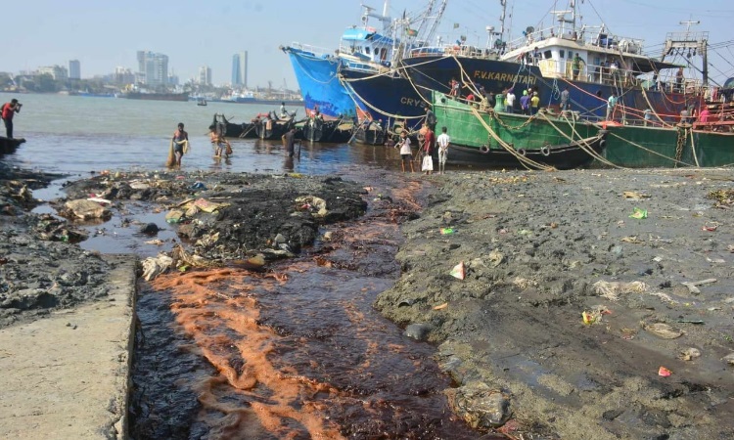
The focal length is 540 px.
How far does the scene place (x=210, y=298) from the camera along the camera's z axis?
5.87 metres

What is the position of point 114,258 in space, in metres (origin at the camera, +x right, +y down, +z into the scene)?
(-2.92, 0.45, 6.29)

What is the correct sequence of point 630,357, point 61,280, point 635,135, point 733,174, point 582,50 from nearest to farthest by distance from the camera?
point 630,357 < point 61,280 < point 733,174 < point 635,135 < point 582,50

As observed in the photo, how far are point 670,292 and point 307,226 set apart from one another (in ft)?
17.4

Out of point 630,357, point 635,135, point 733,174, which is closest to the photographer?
point 630,357

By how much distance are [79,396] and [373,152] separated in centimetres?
2293

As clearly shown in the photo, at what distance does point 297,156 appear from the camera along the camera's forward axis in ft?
71.0

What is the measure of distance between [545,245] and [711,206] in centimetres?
408

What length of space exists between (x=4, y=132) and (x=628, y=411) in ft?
109

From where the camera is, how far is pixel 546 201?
33.4 ft

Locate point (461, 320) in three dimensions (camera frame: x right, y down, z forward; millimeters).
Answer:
(869, 923, 5004)

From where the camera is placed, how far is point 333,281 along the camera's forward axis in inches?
263

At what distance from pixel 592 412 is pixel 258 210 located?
21.8 ft

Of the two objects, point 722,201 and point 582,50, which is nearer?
point 722,201

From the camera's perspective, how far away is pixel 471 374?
4141 millimetres

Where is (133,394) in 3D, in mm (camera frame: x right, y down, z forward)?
(-1647, 1233, 3838)

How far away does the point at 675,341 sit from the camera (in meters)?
4.28

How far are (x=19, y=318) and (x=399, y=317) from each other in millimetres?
3249

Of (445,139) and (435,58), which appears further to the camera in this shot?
(435,58)

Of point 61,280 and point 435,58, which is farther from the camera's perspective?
point 435,58

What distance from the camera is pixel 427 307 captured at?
17.7 feet

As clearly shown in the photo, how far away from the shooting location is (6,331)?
395 centimetres

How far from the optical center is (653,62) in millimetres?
26094
